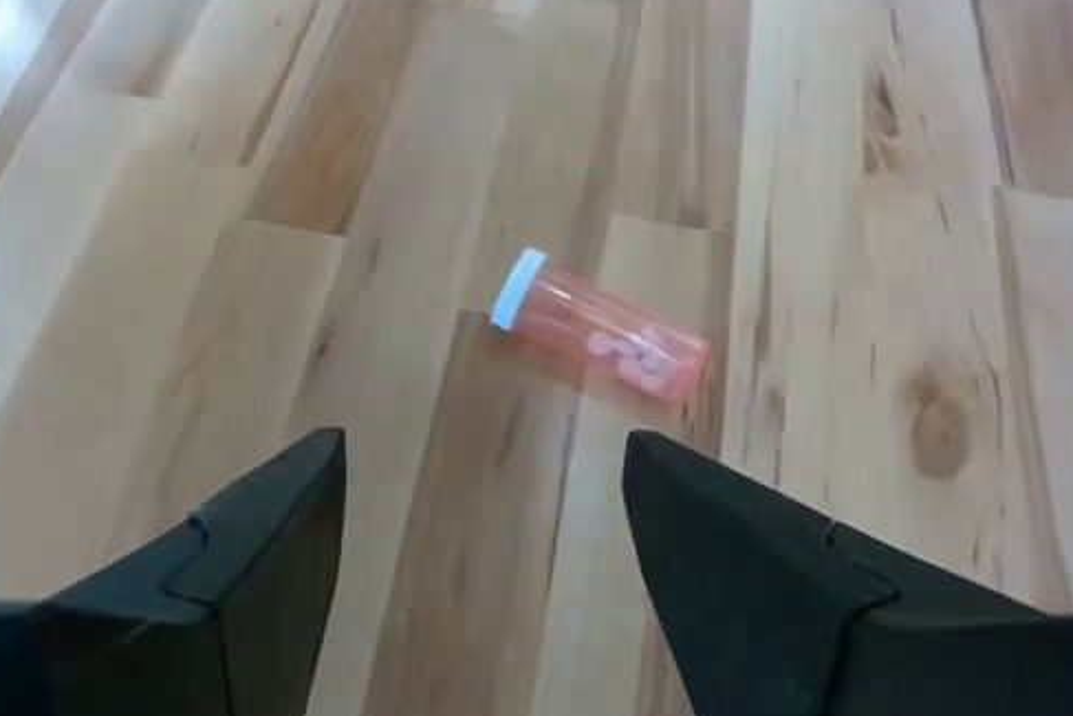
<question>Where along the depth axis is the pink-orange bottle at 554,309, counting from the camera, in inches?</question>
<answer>Approximately 8.7 inches</answer>
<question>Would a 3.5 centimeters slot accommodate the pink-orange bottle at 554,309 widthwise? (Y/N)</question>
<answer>Y</answer>
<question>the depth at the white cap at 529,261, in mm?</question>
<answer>Approximately 215 millimeters</answer>
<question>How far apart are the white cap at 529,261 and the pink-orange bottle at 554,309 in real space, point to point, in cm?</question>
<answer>Approximately 1.8 centimeters</answer>
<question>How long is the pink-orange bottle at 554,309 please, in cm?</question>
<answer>Approximately 6.5 centimeters</answer>
